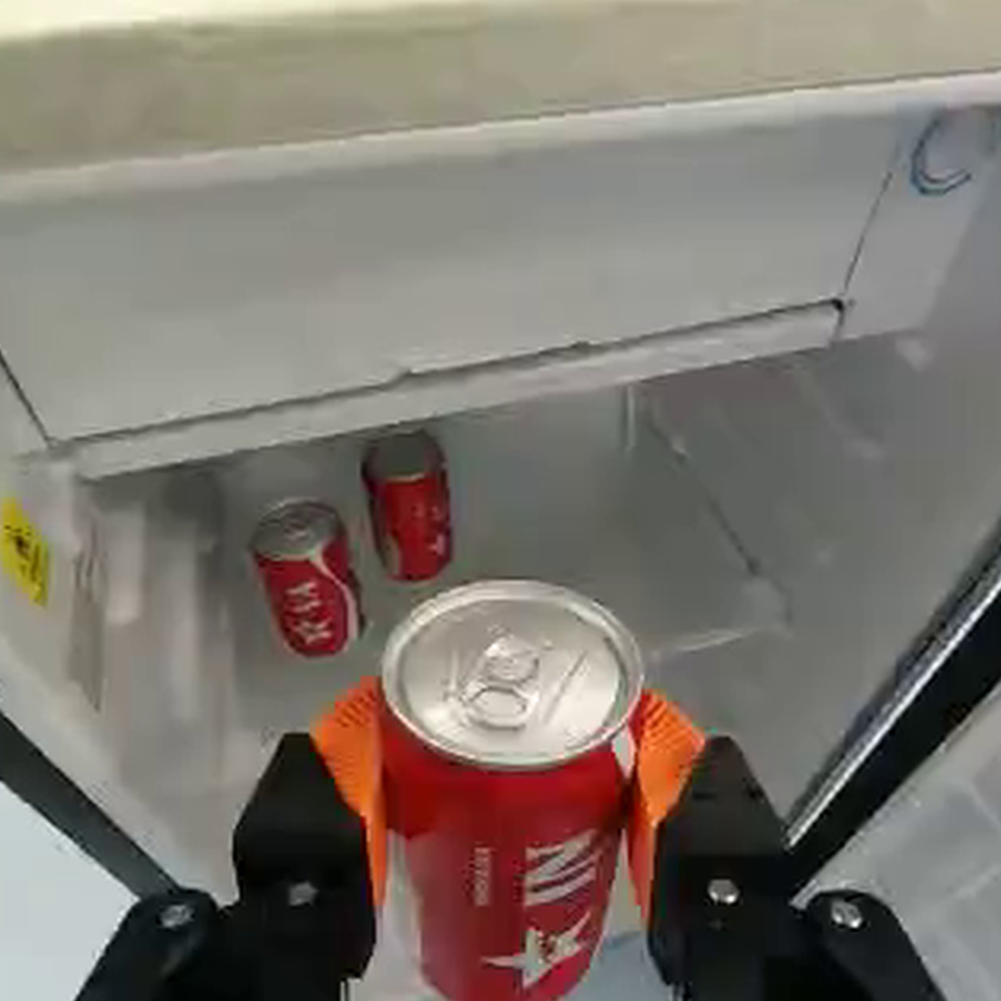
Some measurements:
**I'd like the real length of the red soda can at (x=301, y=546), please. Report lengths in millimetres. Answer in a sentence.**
The physical length of the red soda can at (x=301, y=546) comes to roughly 104 millimetres.

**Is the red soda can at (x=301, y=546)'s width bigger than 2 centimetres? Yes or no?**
Yes

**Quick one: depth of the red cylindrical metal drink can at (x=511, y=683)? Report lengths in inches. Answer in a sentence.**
The z-distance from the camera to the red cylindrical metal drink can at (x=511, y=683) is 6.8 inches.

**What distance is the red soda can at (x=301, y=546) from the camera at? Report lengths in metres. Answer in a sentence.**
The range from the camera to the red soda can at (x=301, y=546) is 0.458 metres.

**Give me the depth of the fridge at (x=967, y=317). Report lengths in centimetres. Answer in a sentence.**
The distance between the lens and the fridge at (x=967, y=317) is 34.3 centimetres.

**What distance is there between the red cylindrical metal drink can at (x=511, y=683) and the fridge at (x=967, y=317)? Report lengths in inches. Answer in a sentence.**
The distance of the red cylindrical metal drink can at (x=511, y=683) from the fridge at (x=967, y=317) is about 11.9 inches.

